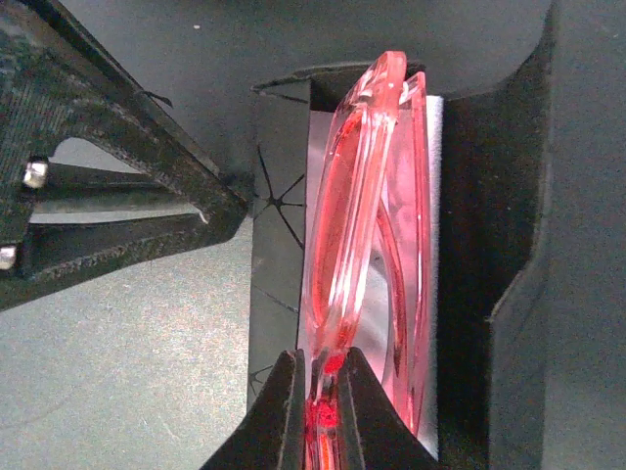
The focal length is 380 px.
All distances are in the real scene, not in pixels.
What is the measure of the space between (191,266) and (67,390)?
0.086 m

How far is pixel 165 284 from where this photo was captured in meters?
0.154

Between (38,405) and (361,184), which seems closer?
(361,184)

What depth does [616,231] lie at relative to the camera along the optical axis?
111mm

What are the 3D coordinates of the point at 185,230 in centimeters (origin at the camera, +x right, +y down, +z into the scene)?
(-3.7, -0.2, 11.5)

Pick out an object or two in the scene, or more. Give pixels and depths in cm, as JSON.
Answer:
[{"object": "red-pink sunglasses", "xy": [367, 225], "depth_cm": 9.2}, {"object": "open black case", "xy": [499, 196], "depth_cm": 11.8}]

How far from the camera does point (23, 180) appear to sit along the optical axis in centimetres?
7.4

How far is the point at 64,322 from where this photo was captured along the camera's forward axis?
0.169 metres

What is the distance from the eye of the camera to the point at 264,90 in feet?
0.370

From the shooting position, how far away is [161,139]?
90mm

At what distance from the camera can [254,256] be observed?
0.112 m

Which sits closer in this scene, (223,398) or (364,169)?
(364,169)

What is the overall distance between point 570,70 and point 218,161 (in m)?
0.120

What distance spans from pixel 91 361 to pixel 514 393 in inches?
6.53

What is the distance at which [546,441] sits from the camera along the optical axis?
0.116 meters

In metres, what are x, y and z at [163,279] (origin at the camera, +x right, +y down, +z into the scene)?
(-0.059, 0.017, 0.154)

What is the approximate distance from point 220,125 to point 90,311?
0.098 meters

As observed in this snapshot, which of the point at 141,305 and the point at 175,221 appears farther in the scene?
the point at 141,305
